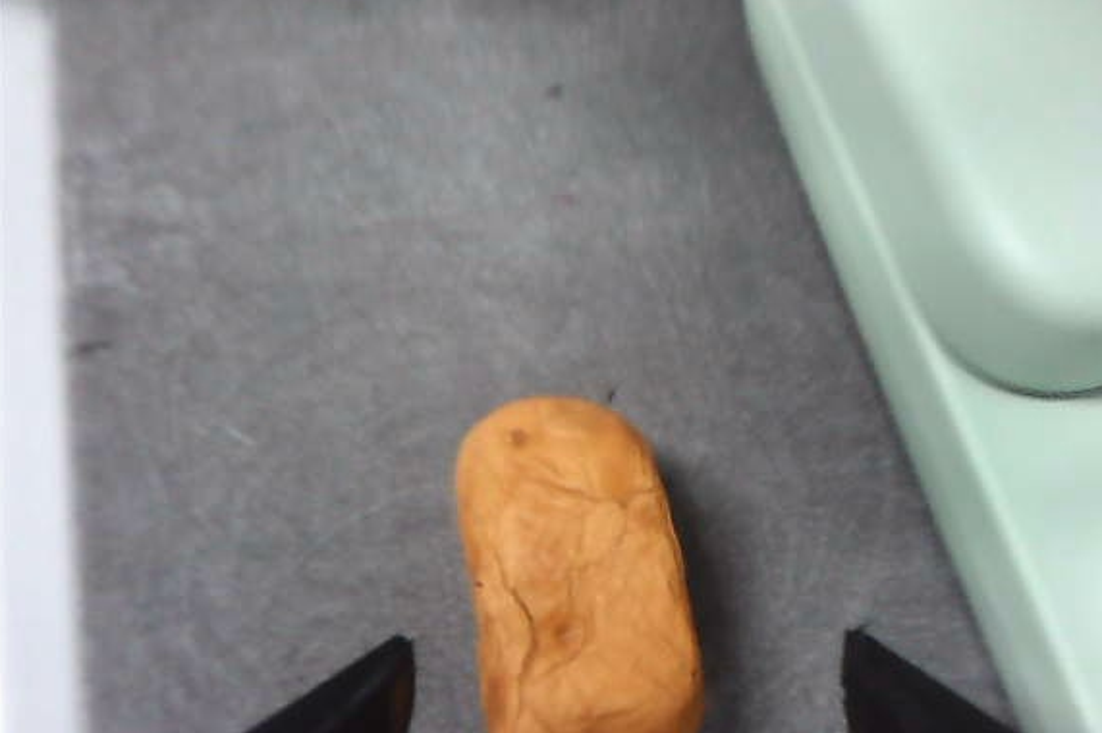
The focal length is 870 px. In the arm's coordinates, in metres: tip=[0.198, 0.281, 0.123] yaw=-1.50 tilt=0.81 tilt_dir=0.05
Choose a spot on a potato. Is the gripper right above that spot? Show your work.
Potato: at (587, 641)
Where the gripper would land: (621, 715)
Offset right in the image: about -0.007 m
Offset up in the image: about 0.014 m
Image right, in the arm's axes = (cos(yaw), sin(yaw)) = (cos(-1.50), sin(-1.50)) = (0.071, -0.997)
Image up, in the arm's axes = (-sin(yaw), cos(yaw)) = (0.997, 0.071)
Move = offset right * image right + offset up * image up = -0.007 * (0.071, -0.997) + 0.014 * (0.997, 0.071) = (0.013, 0.008) m
Target = tip + move = (0.198, 0.281) + (0.013, 0.008) = (0.211, 0.289) m
Length of the move = sqrt(0.013^2 + 0.008^2) = 0.015 m
Lined up (within 0.02 m)? 0.015 < 0.02, so yes
